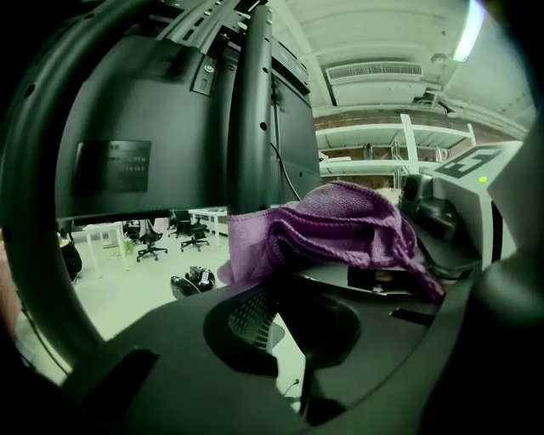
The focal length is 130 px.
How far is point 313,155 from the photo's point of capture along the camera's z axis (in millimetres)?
444

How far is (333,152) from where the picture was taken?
1.858 m

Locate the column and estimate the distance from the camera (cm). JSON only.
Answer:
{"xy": [253, 103], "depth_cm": 11.1}

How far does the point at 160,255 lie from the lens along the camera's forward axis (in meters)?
1.960

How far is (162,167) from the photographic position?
11.4cm

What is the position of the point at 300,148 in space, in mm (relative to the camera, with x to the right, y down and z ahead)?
(86, -211, 374)

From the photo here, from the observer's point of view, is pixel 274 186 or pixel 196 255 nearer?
pixel 274 186

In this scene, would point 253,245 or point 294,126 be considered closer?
point 253,245

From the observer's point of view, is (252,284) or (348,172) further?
(348,172)

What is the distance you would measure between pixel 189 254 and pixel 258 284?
8.725 ft

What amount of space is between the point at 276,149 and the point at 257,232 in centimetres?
22.6

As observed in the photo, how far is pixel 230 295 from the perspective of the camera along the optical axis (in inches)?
2.60

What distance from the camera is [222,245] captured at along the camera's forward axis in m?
2.582

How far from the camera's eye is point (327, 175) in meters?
1.878

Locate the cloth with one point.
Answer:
(340, 225)

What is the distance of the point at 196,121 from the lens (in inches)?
5.30

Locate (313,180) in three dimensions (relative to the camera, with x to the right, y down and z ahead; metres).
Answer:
(0.126, -0.109, 0.388)

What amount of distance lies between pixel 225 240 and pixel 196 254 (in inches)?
33.73

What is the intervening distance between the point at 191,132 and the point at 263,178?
4.64 inches
